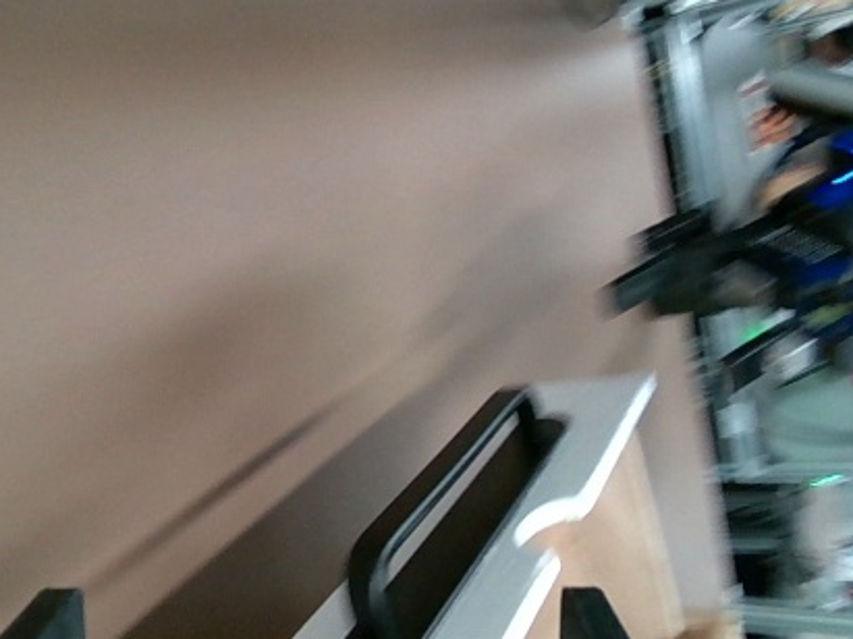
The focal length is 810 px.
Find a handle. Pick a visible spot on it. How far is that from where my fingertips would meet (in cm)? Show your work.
Where the fingertips would meet: at (325, 603), depth ≈ 16.4 cm
Handle: at (399, 610), depth ≈ 25.1 cm
Ahead = object depth - fingertip depth = 25.1 - 16.4 = 8.7 cm
Right of the fingertips ≈ 1.8 cm
Down from the fingertips ≈ 3.5 cm
Total distance = √(ahead² + right² + down²) = √(8.7² + 1.8² + 3.5²) = 9.5 cm
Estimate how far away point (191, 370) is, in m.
0.408
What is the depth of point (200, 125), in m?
0.430
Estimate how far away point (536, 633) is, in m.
0.358
